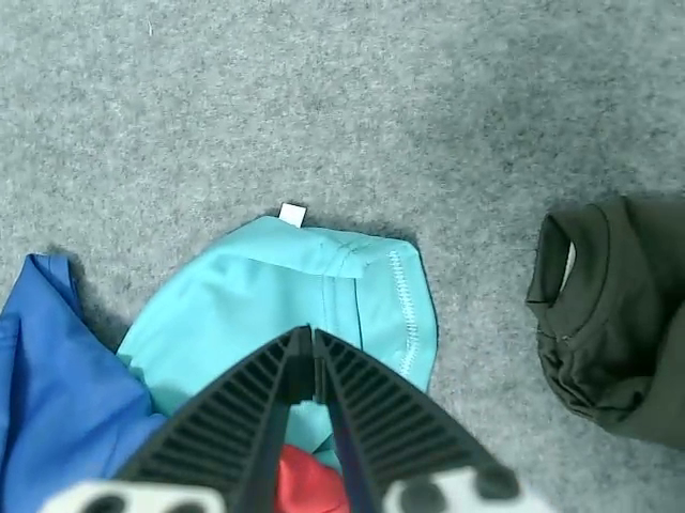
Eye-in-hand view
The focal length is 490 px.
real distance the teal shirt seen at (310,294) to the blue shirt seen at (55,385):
140 millimetres.
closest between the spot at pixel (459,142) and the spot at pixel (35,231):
The spot at pixel (459,142).
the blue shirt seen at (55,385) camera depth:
252 millimetres.
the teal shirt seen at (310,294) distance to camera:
244 millimetres.
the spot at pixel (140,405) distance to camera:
237 millimetres.
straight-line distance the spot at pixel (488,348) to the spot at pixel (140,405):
173 millimetres.
